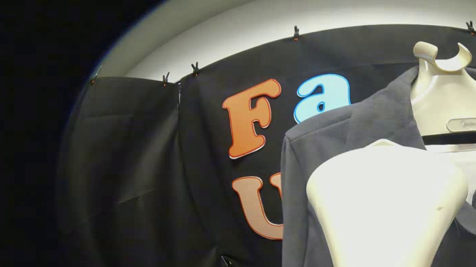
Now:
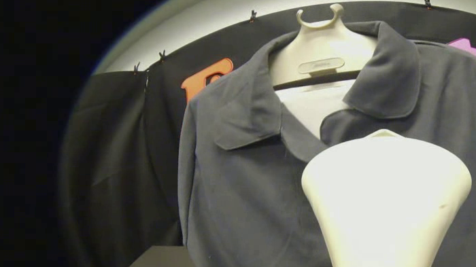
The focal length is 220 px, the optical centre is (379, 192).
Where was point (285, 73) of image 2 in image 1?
[426, 125]
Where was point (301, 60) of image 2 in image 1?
[441, 112]
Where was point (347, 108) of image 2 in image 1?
out of view
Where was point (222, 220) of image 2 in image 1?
out of view
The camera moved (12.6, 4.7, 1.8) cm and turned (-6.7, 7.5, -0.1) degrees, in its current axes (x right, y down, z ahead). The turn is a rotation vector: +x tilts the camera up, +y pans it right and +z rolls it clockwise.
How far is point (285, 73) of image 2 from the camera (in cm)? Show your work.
Same point in image 1: (426, 125)
Lens distortion: too large to triangulate
Depth by eye: about 19.1 cm
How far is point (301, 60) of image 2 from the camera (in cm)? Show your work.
Same point in image 1: (441, 112)
Lens distortion: too large to triangulate
Depth by eye: about 18.9 cm
